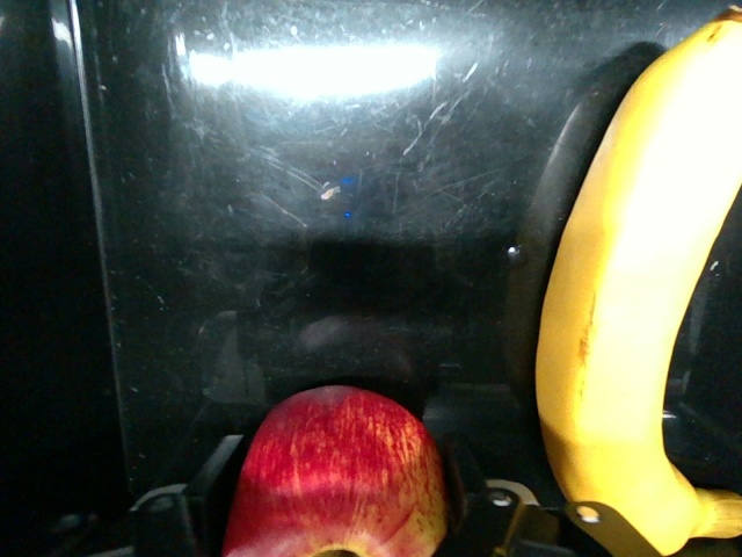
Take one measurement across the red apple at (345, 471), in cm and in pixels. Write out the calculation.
Actual size ≈ 6.0 cm
Edge pixels: (240, 471), (442, 471)
Apparent size = 442 - 240 = 202 px
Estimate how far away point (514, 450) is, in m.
0.18
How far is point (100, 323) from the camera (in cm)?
16.4
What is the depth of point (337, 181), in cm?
15.5
